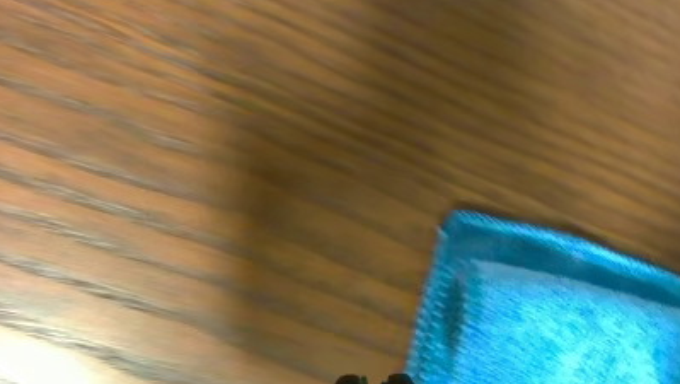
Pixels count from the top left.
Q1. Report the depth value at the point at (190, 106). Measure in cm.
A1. Roughly 15.1cm

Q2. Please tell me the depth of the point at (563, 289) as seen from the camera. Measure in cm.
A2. Roughly 17.2cm

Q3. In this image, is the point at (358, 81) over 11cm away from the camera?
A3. Yes

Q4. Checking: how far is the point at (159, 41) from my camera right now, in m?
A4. Roughly 0.149m

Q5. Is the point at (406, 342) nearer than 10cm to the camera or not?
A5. No

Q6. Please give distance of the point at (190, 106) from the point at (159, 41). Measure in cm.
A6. Roughly 1.9cm

